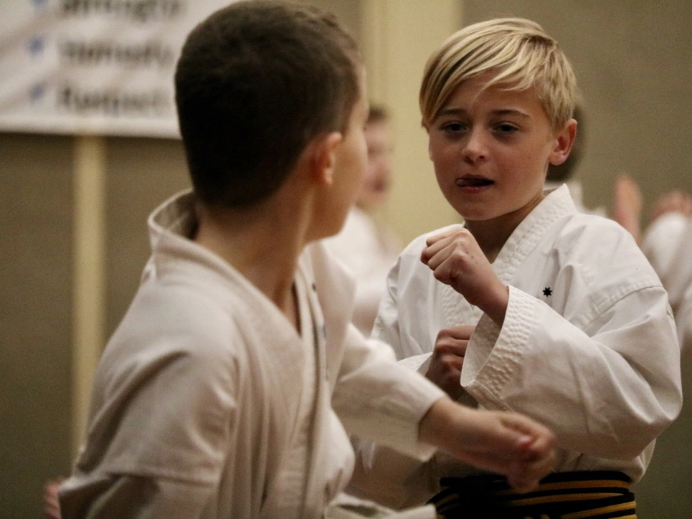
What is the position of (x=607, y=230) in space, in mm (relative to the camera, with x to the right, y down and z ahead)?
(481, -53, 3276)

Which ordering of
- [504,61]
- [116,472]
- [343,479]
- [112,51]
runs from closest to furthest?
[116,472] → [343,479] → [504,61] → [112,51]

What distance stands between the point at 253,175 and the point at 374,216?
268 inches

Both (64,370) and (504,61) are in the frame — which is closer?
(504,61)

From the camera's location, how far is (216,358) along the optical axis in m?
2.21

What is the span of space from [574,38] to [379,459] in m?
6.41

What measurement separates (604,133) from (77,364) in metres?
3.17

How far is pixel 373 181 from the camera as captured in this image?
28.7 ft

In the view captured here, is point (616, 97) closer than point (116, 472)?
No

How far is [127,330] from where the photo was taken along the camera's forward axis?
235 cm

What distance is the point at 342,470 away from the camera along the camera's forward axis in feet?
8.70

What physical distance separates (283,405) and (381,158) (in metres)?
6.29

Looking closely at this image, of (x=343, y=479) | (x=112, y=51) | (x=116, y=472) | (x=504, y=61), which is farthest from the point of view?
(x=112, y=51)

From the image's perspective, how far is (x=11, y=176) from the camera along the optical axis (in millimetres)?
8481

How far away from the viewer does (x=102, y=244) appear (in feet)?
28.4

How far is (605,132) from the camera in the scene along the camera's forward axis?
971 cm

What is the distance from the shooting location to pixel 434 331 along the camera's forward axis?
345 cm

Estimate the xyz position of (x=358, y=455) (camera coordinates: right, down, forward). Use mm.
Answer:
(25, 377, 3422)

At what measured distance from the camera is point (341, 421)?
2879 millimetres

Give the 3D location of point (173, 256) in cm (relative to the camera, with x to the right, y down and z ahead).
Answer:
(-24, 0, 244)

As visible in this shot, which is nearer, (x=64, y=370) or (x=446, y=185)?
(x=446, y=185)

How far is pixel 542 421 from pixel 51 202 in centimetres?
587

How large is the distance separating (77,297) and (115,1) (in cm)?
143
